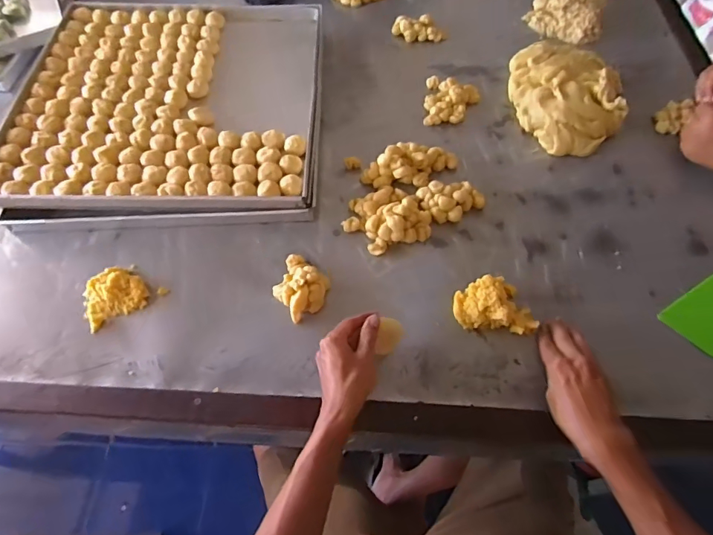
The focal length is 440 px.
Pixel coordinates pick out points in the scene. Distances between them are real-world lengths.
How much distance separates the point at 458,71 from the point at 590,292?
1.686 feet

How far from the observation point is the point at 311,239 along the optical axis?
67.9 centimetres

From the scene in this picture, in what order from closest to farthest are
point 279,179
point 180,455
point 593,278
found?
point 593,278 < point 279,179 < point 180,455

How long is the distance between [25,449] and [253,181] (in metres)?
1.51

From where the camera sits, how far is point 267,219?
2.231 feet

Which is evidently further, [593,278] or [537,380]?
[593,278]

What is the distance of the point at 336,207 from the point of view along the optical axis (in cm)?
71.1

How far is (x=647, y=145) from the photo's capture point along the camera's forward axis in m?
0.77

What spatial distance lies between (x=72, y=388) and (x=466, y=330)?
527mm

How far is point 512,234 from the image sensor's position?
0.67m

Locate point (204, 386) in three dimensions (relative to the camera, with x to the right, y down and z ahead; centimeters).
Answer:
(-19.8, 15.5, 56.8)

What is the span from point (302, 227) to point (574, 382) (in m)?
0.43

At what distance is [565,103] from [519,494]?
1.989 ft

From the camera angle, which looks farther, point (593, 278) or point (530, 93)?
point (530, 93)

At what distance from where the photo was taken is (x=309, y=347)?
1.936 ft

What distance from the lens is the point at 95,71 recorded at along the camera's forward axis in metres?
0.81

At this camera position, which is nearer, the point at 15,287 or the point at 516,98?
the point at 15,287

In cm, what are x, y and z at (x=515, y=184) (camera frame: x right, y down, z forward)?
(25.8, -13.5, 70.9)

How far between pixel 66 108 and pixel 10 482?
4.767 ft

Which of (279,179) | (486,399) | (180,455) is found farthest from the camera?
(180,455)

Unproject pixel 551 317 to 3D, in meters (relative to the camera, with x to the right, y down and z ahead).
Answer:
(0.265, 0.068, 0.593)

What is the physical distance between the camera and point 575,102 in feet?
2.38

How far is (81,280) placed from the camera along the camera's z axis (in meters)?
0.67
